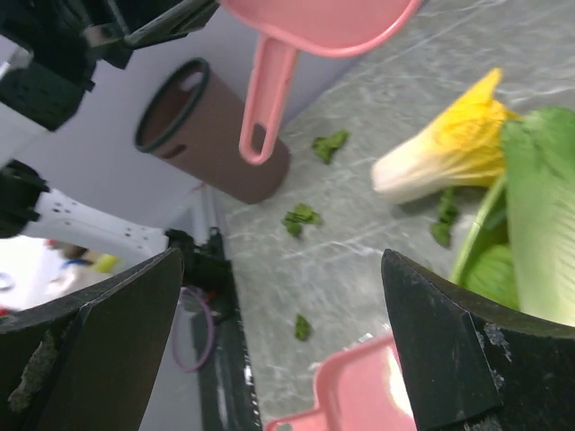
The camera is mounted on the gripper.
**Is the handle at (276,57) narrow enough for the robot's fingers, which open to 1 centimeter? Answer yes or no.**
No.

**In the wrist camera's frame, what's the left/right, up/down and forward/back translation from the handle at (276,57) to the pink dustpan at (320,27)? (Unit: cm)**
Right by 2.2 centimeters, up by 0.5 centimeters, back by 2.1 centimeters.

